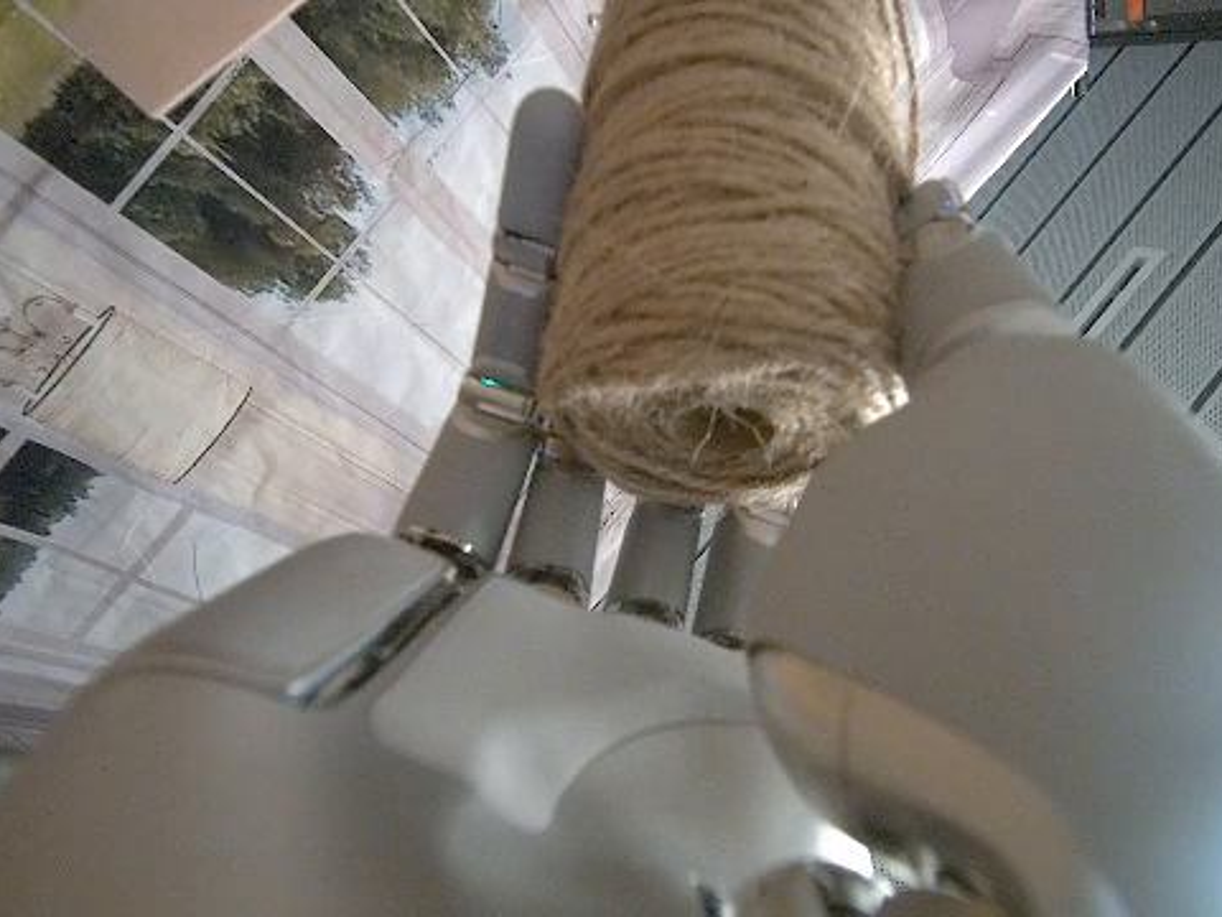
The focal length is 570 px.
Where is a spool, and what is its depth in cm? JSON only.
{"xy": [737, 233], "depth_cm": 8.5}
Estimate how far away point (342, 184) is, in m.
0.504
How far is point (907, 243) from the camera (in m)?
0.097
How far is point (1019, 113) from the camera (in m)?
0.855
